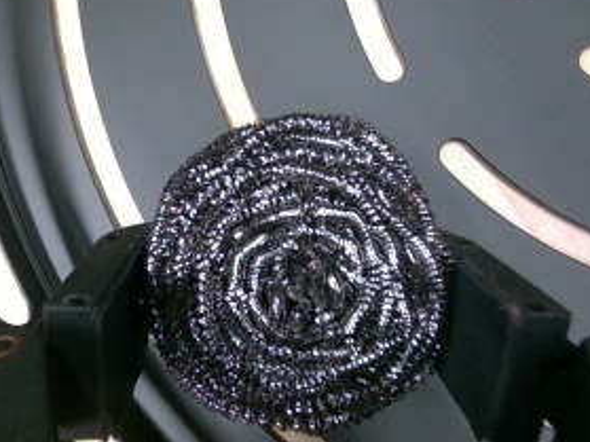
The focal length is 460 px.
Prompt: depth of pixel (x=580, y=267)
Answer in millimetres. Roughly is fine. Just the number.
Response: 123

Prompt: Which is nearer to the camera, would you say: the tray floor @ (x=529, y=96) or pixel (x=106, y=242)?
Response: pixel (x=106, y=242)

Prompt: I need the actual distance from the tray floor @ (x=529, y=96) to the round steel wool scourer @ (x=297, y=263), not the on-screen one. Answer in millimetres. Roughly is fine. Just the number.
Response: 90

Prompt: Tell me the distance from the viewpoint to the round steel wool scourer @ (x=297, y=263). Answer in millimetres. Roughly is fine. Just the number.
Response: 68

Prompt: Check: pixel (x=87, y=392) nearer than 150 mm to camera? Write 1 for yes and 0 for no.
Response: 1

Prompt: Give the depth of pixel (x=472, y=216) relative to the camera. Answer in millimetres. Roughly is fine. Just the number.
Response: 123

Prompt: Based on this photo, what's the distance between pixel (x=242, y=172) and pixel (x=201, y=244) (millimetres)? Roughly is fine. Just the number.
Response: 13

